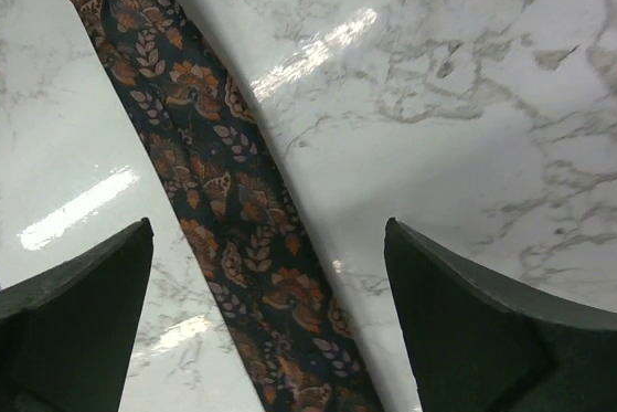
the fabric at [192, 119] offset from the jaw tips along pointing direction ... 4.7 centimetres
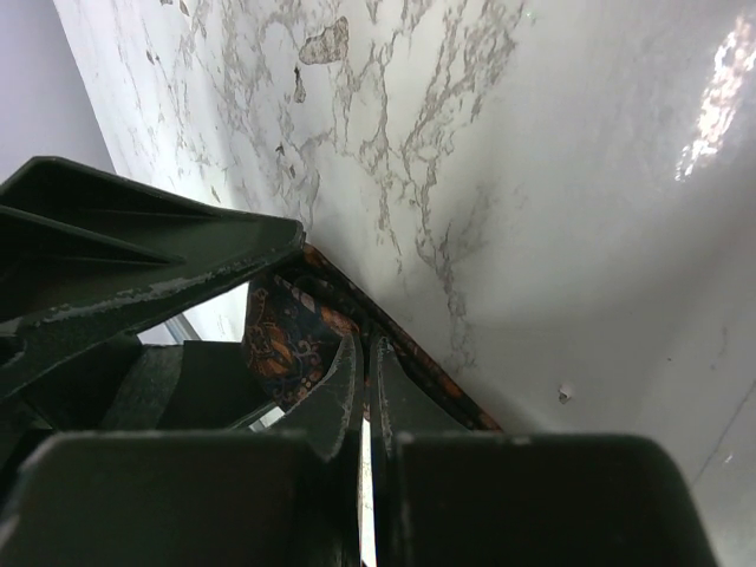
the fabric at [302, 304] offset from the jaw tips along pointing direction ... 1.2 centimetres
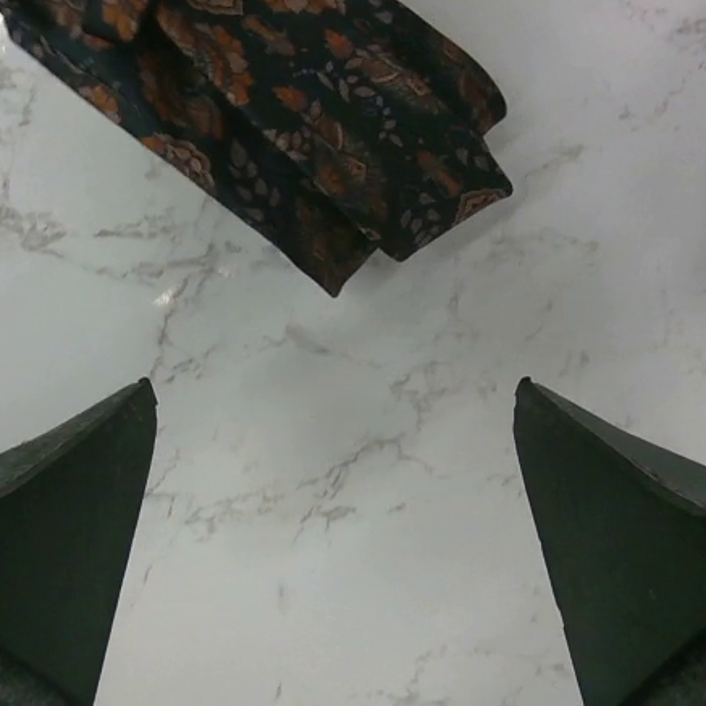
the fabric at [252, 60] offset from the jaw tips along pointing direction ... 7.3 centimetres
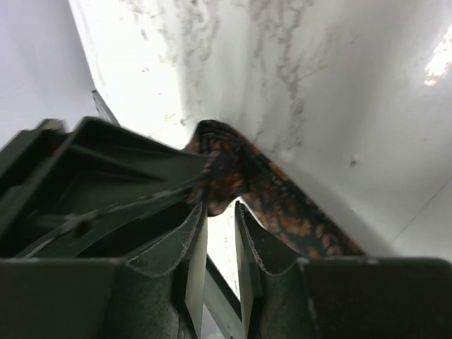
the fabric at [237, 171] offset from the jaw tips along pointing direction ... 2.3 centimetres
